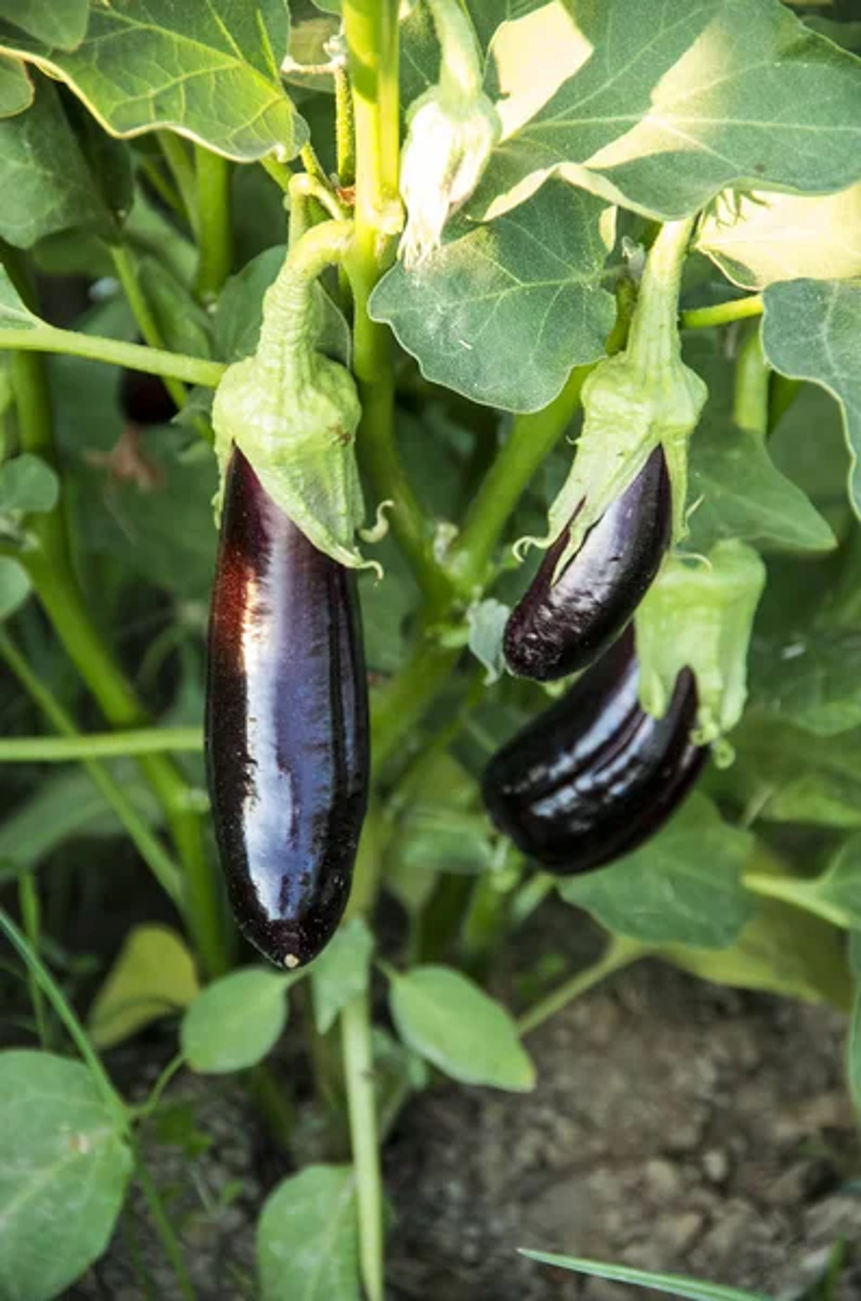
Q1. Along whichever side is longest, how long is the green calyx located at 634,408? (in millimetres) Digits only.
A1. 103

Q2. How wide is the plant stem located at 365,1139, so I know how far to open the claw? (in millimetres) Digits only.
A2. 10

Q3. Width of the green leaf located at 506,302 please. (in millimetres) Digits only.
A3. 61

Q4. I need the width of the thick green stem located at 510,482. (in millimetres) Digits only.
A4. 12

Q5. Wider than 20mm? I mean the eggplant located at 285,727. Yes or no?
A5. yes

